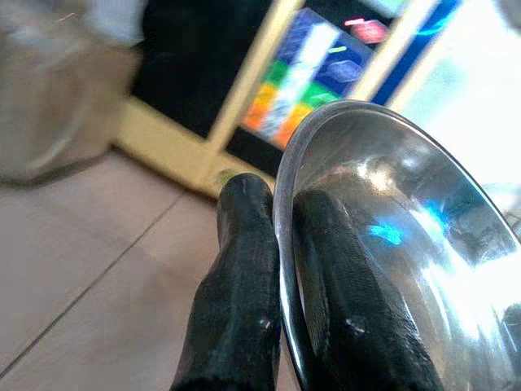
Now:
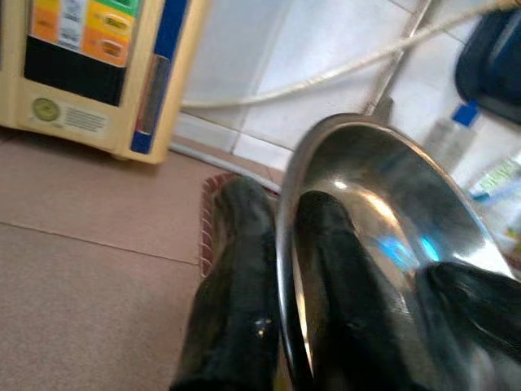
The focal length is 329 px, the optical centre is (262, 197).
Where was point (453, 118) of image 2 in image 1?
out of view
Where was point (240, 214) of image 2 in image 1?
on the gripper
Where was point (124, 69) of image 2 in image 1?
hidden
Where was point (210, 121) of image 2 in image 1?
hidden
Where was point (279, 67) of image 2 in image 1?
hidden
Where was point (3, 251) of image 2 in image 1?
hidden
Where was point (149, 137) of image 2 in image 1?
hidden
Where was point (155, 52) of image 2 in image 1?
hidden
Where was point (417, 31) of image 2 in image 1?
out of view
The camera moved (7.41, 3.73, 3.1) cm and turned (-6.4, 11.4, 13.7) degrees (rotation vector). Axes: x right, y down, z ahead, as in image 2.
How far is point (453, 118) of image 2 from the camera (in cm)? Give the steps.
Match in image 1: out of view, so can't triangulate
Depth by eye ≈ 49.6 cm
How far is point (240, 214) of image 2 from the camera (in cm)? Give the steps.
Match in image 1: it moves with the camera, so can't triangulate
Depth by eye ≈ 8.2 cm
